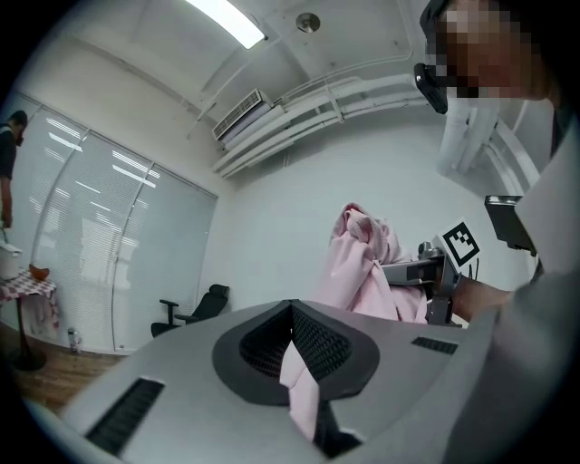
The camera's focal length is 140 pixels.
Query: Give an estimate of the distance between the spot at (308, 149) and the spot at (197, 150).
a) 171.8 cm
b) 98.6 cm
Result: a
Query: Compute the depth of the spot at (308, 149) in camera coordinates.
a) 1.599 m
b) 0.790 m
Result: a
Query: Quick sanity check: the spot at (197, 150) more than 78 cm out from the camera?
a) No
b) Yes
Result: b
